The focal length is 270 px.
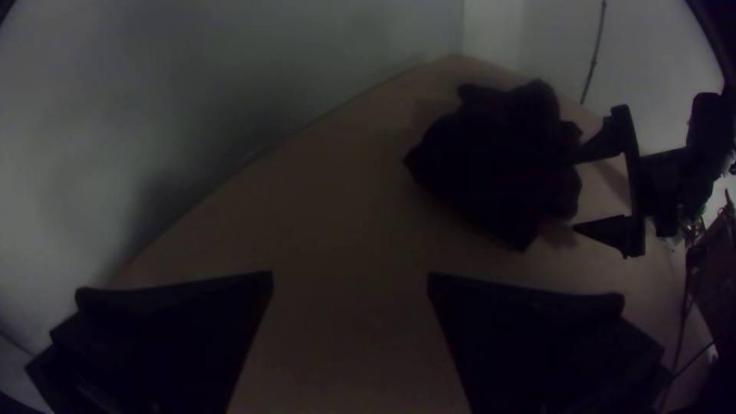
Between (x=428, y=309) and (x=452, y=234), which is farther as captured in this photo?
(x=452, y=234)

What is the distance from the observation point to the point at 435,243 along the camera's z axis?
0.284 meters

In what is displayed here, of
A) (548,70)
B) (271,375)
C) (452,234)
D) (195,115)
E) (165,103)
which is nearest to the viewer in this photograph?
(271,375)

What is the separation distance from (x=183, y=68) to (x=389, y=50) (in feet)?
1.740

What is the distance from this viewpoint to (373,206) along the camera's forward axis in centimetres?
32.5

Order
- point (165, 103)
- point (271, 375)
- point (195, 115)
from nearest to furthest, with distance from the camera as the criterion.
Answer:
point (271, 375), point (165, 103), point (195, 115)

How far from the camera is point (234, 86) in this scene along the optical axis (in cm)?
42.1

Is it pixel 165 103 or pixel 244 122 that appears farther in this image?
pixel 244 122

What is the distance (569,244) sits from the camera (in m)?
0.247

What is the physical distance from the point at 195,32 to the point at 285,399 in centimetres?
52.7

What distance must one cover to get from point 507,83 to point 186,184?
2.429 feet

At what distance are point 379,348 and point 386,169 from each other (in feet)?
0.766

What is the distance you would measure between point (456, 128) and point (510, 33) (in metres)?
1.368

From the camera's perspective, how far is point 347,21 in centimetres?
49.4

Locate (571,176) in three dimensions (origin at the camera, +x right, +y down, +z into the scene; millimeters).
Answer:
(315, -50, 275)

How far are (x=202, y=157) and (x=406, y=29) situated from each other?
64.0 centimetres

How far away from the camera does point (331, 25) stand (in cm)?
47.4

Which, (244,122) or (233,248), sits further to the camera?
(244,122)

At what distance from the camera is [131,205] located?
380mm

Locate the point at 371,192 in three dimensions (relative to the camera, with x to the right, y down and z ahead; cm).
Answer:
(2.8, -2.5, 33.9)

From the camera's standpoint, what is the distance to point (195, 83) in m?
0.364

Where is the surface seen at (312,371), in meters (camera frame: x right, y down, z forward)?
(-0.035, 0.152, 0.218)

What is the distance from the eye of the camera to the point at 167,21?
10.23 inches
